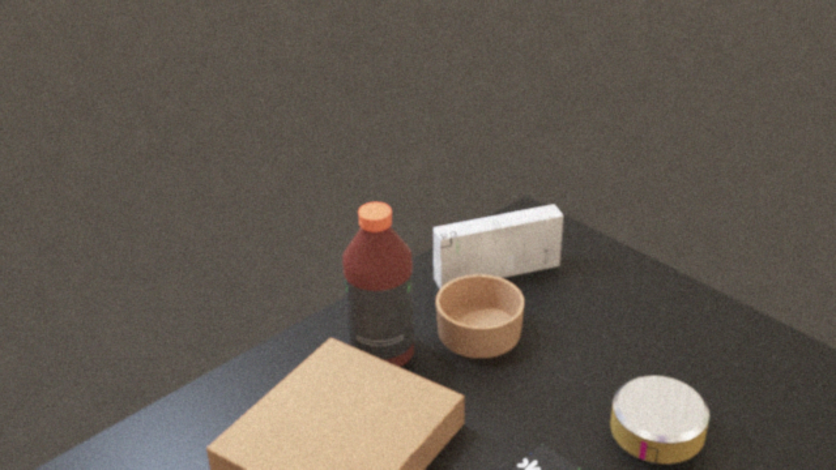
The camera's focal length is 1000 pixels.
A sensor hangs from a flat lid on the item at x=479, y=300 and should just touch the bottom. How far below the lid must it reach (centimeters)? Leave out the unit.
3.8
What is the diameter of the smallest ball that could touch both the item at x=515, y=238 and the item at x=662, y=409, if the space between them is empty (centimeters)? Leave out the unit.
22.7
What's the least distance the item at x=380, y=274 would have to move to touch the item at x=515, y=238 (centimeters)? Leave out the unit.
8.2
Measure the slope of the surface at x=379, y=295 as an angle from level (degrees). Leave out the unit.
90
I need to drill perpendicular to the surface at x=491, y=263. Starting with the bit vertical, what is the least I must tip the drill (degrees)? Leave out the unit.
90
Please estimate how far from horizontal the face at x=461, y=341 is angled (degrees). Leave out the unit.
87
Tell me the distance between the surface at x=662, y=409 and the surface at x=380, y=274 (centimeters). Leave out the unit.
28.4
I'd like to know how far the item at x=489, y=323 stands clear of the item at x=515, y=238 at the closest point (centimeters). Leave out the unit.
3.4
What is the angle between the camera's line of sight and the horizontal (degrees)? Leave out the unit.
34
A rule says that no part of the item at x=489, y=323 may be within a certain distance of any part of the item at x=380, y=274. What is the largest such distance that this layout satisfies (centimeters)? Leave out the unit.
2.7
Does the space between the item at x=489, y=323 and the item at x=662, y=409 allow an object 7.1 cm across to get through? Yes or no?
Yes
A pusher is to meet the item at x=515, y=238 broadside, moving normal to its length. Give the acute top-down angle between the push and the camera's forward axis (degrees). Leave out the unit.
17
